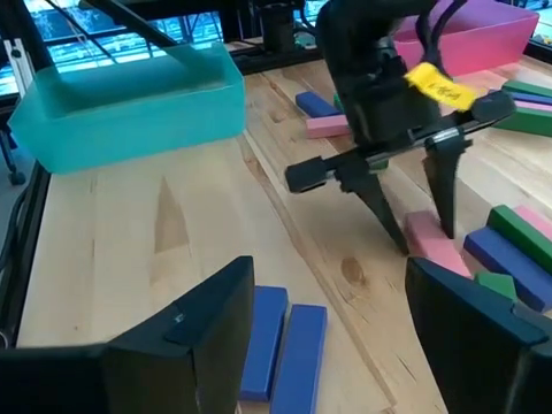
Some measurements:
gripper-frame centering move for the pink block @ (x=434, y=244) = 9.1 centimeters to the right; 7.5 centimeters down
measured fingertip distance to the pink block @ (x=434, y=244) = 20.7 centimeters
